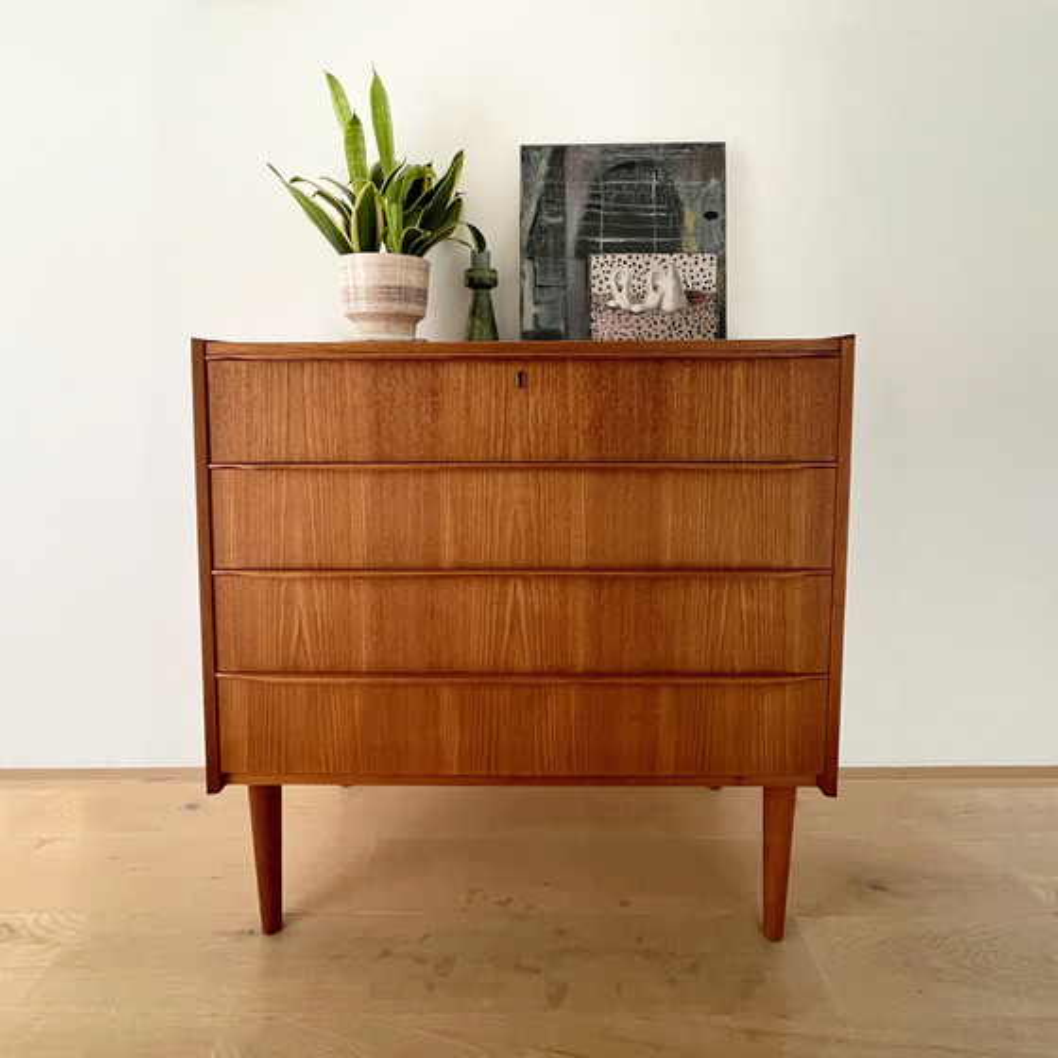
(1) Find the true width of the white planter at pixel (384, 295). Give it in m. Digits only.
Solution: 0.13
(2) Need to know how long the teak chest of drawers at pixel (522, 571) is before moving on. Give it in m. Digits only.
Solution: 0.74
(3) Estimate the camera's range to the white planter at pixel (384, 295). Give it in m. Digits only.
Solution: 1.49
(4) Sanity check: how long is the drawer front at pixel (526, 414) really (m)? Digits only.
Solution: 0.71
(5) What's your best estimate of how long the green glass vase at pixel (480, 299) is (m)? Digits only.
Solution: 0.13
